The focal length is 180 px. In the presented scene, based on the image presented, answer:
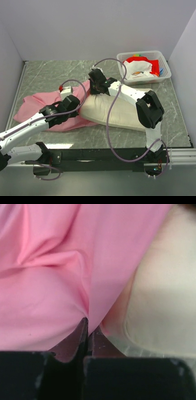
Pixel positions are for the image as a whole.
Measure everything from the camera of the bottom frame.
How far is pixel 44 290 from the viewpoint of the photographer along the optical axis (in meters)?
0.163

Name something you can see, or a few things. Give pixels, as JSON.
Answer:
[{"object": "pillow", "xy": [179, 300]}]

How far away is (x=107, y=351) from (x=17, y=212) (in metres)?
0.149

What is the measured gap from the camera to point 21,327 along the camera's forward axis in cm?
16.2

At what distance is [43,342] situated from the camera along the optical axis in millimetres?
163

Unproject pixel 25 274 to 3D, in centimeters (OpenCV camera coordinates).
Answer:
(-6.9, -2.7, 16.8)

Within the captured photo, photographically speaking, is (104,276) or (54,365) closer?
(54,365)

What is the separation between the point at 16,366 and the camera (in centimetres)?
3.2

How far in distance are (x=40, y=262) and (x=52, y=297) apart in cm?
3.6

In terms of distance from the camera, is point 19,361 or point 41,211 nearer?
point 19,361

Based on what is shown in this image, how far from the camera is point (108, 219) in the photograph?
5.97 inches

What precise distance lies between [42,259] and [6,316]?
2.48 inches

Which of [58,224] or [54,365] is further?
[58,224]

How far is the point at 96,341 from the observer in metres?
0.095

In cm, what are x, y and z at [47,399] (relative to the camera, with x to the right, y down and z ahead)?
(-1.1, 2.2, 4.0)

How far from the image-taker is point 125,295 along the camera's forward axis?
17.5 cm

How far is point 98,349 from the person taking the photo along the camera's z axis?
0.271 feet

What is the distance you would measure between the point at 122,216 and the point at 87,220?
1.30 inches
